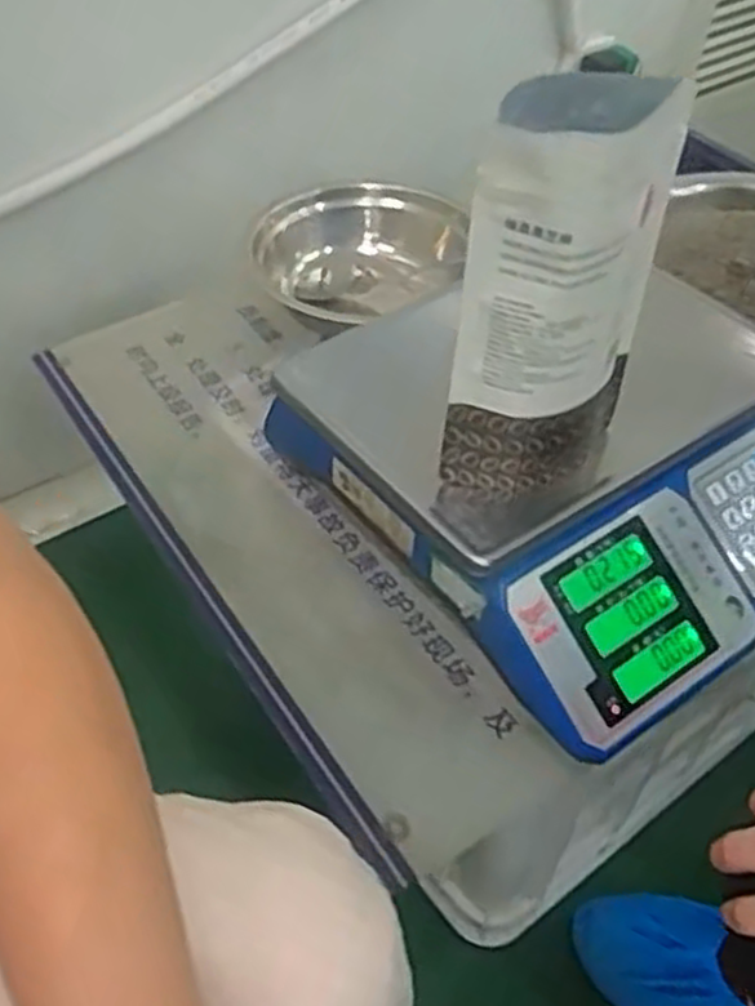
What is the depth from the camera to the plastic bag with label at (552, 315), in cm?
50.1
